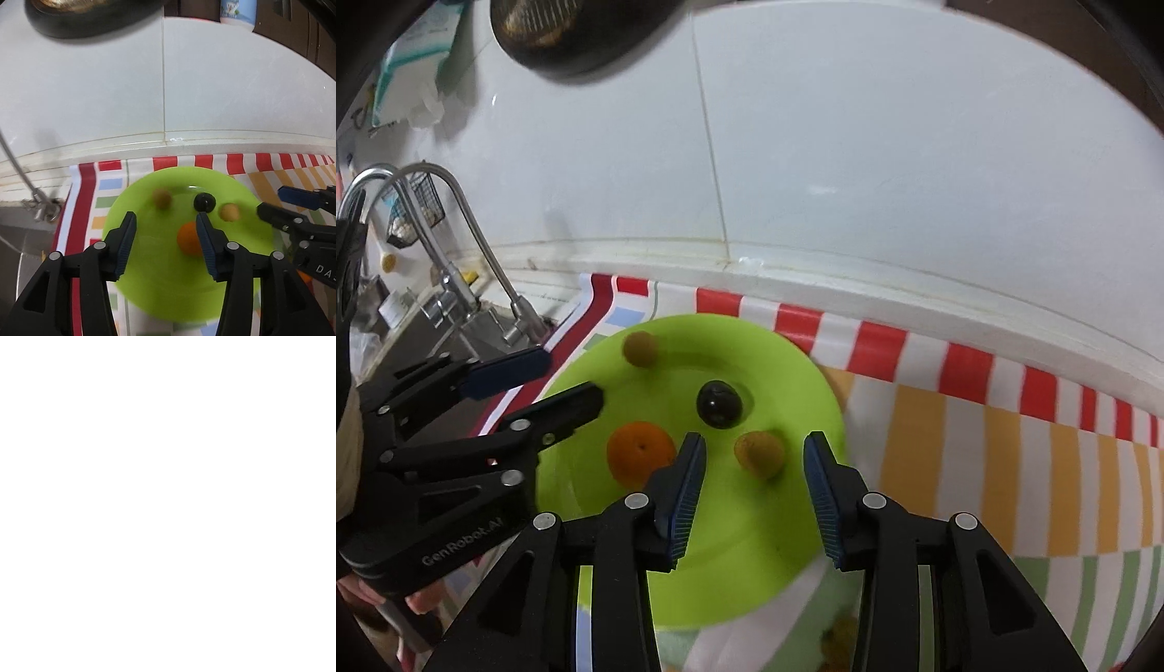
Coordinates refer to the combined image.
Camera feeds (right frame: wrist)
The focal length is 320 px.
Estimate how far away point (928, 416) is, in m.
0.19
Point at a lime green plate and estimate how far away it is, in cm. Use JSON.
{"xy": [750, 542], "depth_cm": 14.4}
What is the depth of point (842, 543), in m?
0.07
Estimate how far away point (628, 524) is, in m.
0.07
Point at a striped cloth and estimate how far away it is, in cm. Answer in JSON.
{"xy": [1009, 440], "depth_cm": 16.7}
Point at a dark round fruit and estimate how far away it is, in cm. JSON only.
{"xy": [719, 406], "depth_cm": 18.5}
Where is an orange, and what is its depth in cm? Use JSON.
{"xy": [640, 455], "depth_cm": 15.6}
